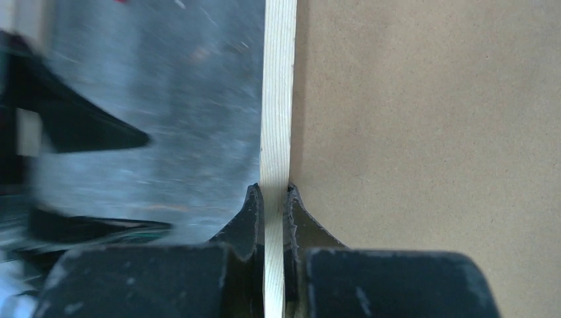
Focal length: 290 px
Q: The pale wood strip located at (278, 99) and the board located at (430, 132): which of them is farther from the lens? Answer in JSON.
A: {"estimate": "board"}
Q: Can you tell if the spot at pixel (182, 110) is closer to the camera than the spot at pixel (483, 140)? Answer in JSON.
A: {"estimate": false}
Q: Quick one: depth of the spot at pixel (364, 26)? [millimetres] Answer in JSON.
A: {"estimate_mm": 165}
Q: Tell me the distance from the viewpoint to the spot at pixel (198, 110). [millimetres] Answer in JSON.
A: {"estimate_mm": 296}
Q: Does the spot at pixel (128, 192) fall at a range of less than 830 mm from the camera? Answer in JSON.
A: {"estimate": true}
Q: So how far away from us is the spot at pixel (296, 142) in this picture? [millimetres] Answer in JSON.
A: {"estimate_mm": 170}
Q: the depth at the spot at pixel (346, 44)? [millimetres] Answer in JSON.
A: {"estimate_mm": 165}
